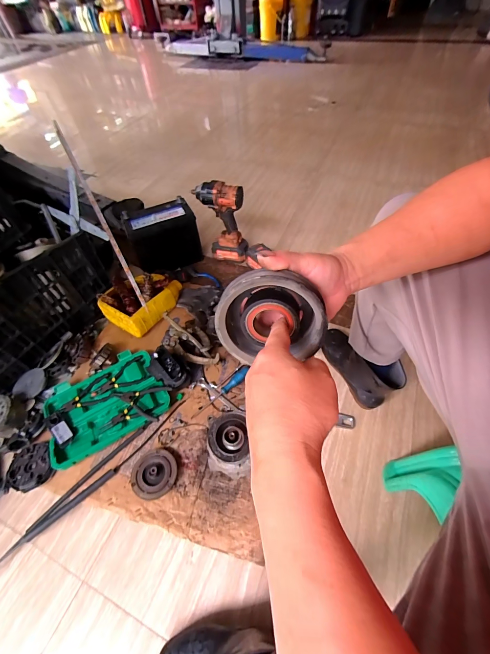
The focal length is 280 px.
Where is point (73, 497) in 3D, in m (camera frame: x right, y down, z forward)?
(-0.393, 0.389, 0.641)

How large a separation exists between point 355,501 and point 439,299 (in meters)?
0.49

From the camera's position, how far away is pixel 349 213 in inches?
51.65

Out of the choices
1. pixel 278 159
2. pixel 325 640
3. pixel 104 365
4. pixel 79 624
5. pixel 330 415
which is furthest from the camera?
pixel 278 159

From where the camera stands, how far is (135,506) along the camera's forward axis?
63.1 centimetres

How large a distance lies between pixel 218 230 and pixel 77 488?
97.6 centimetres

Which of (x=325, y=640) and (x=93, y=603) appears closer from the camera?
(x=325, y=640)

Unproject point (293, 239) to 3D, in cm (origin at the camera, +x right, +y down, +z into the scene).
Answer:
(20.2, -36.8, 117.6)

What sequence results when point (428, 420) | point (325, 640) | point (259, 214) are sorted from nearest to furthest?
point (325, 640) → point (428, 420) → point (259, 214)

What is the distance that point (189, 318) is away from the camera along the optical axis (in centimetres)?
92.9

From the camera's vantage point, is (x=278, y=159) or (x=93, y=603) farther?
(x=278, y=159)

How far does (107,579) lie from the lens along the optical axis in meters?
0.57

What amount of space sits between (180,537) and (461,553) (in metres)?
0.53

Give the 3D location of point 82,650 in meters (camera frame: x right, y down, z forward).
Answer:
(-0.312, 0.622, 0.541)

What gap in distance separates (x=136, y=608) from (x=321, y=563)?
0.64 meters

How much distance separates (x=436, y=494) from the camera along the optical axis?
0.46 m

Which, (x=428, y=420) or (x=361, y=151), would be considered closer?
(x=428, y=420)

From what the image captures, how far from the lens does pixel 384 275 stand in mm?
332

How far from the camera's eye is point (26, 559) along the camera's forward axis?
23.53 inches

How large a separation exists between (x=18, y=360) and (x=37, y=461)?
30.0 cm

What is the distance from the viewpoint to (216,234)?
1191 mm

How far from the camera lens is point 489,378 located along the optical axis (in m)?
0.34

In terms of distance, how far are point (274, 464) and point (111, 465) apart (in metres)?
0.67
